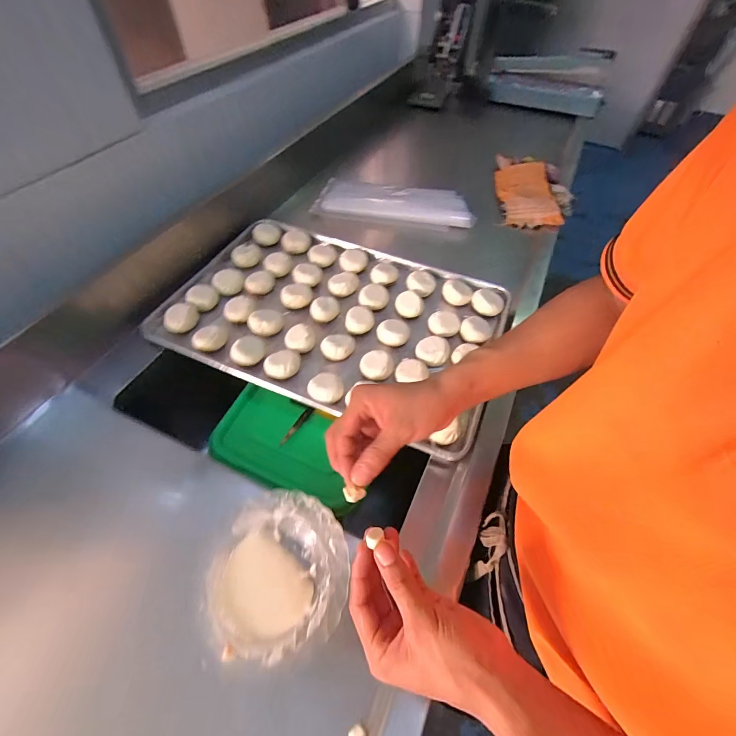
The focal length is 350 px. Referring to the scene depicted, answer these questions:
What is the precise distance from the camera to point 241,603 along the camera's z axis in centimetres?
41.0

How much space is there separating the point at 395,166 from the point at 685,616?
1701 millimetres

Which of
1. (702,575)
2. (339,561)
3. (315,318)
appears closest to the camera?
(702,575)

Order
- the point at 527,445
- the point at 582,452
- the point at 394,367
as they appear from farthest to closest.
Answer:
the point at 394,367 > the point at 527,445 > the point at 582,452

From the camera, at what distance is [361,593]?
0.278m

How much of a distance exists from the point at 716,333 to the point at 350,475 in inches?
10.15

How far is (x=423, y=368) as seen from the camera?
23.61 inches

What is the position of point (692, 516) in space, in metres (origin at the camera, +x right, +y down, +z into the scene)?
(0.174, 0.079, 0.190)

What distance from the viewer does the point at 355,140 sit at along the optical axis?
1.294m

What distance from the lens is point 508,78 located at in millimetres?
1562

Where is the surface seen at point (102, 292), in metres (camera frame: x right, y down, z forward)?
(-0.496, -0.142, 0.662)

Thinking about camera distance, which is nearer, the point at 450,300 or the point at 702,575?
the point at 702,575

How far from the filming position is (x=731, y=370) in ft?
0.607

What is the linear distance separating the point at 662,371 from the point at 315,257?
0.664m

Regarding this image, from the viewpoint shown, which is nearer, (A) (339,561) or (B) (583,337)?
(B) (583,337)

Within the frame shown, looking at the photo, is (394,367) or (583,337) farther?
(394,367)

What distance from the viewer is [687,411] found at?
0.667 ft

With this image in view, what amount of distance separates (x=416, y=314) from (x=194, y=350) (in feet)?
1.329

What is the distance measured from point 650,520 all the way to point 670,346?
0.347ft

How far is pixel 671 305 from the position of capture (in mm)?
220

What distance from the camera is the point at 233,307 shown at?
2.164ft

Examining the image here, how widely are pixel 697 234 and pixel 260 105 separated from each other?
116.7 cm

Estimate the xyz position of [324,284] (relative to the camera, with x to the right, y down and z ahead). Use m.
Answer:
(-0.092, -0.175, 0.745)
